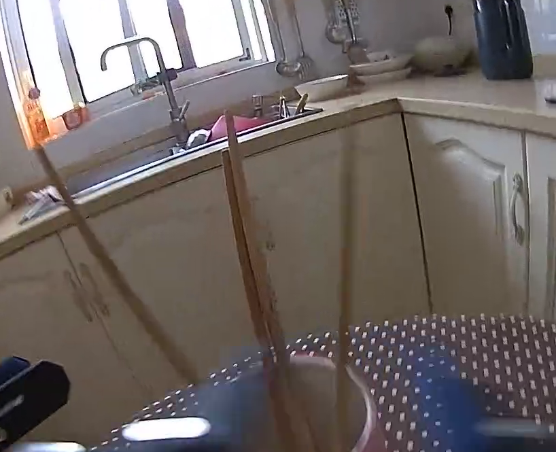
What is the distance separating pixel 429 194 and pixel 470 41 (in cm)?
80.3

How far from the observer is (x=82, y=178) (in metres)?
1.328

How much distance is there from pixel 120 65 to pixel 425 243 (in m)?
1.219

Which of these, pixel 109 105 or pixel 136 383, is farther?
pixel 109 105

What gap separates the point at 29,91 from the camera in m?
1.253

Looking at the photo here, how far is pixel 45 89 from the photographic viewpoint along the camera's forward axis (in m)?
1.322

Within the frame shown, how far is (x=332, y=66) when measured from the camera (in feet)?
4.881

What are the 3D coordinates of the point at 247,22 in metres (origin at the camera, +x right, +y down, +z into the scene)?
(-0.137, -0.759, 1.440)

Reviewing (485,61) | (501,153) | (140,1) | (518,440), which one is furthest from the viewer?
(140,1)

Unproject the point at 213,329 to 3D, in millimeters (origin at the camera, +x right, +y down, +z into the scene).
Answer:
(-168, 259, 1027)

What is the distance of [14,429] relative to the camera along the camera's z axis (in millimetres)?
113

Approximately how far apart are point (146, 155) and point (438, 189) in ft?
3.060

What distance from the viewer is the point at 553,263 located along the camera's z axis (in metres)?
0.648

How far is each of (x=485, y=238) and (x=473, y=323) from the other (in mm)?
595

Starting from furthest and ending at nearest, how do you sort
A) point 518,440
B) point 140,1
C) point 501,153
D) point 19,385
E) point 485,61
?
1. point 140,1
2. point 485,61
3. point 501,153
4. point 19,385
5. point 518,440

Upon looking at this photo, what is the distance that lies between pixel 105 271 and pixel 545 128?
36.65 inches

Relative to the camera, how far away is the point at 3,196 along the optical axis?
46.07 inches

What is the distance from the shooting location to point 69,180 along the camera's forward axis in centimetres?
133.1

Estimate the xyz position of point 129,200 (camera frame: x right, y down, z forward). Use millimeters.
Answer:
(-330, -57, 884)

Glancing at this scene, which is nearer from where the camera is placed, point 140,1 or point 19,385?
point 19,385

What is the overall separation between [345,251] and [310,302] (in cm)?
16.6

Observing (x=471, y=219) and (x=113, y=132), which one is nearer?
(x=471, y=219)

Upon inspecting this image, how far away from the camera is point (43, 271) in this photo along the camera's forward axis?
2.839 ft
